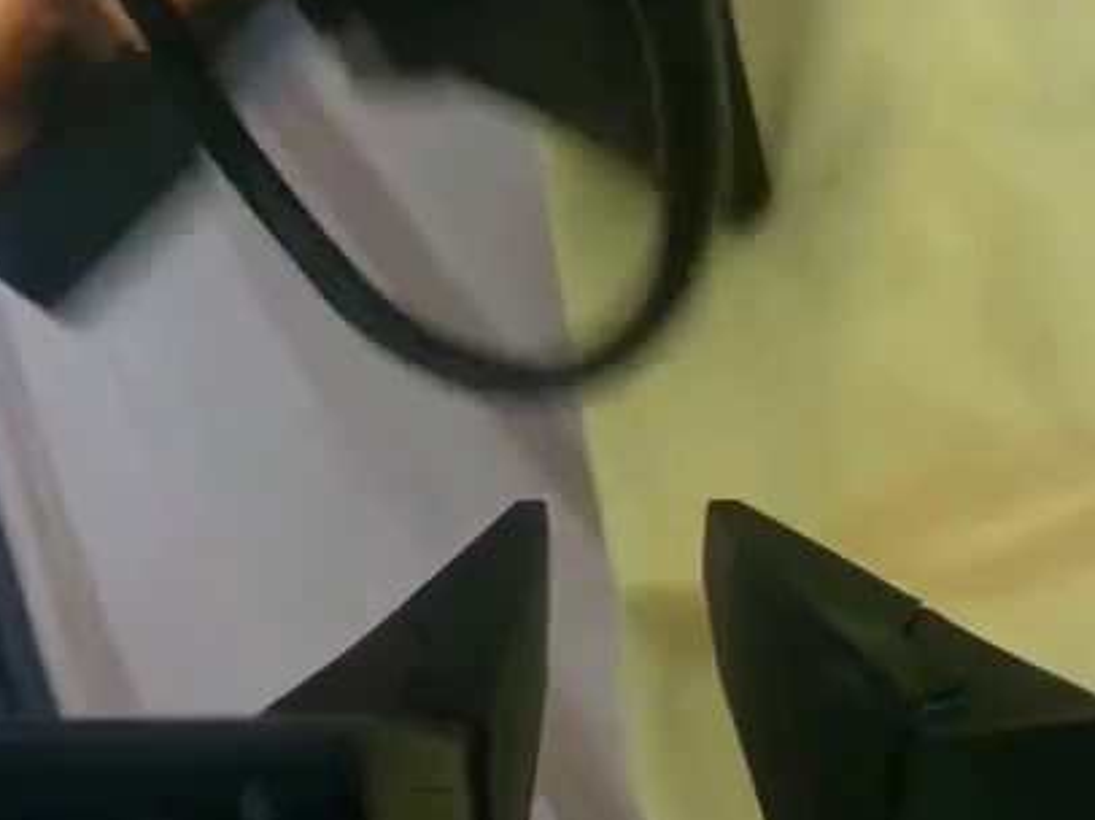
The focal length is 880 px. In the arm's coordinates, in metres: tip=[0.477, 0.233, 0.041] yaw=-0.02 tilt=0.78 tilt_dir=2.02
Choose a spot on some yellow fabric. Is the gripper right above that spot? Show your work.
Yellow fabric: pixel (1034, 365)
Where the gripper would land: (727, 573)
Gap right in the picture: about 0.053 m
Gap up in the picture: about 0.032 m
Picture right, in the arm's axes = (cos(yaw), sin(yaw)) = (cos(-0.02), sin(-0.02)) = (1.000, -0.020)
Picture up, in the arm's axes = (-sin(yaw), cos(yaw)) = (0.020, 1.000)
Move = gap right * picture right + gap up * picture up = 0.053 * (1.000, -0.020) + 0.032 * (0.020, 1.000) = (0.054, 0.031) m
Target = tip + move = (0.477, 0.233) + (0.054, 0.031) = (0.531, 0.264) m
Distance to move = sqrt(0.054^2 + 0.031^2) = 0.062 m
Lined up (within 0.02 m)? 0.062 >= 0.02, so no
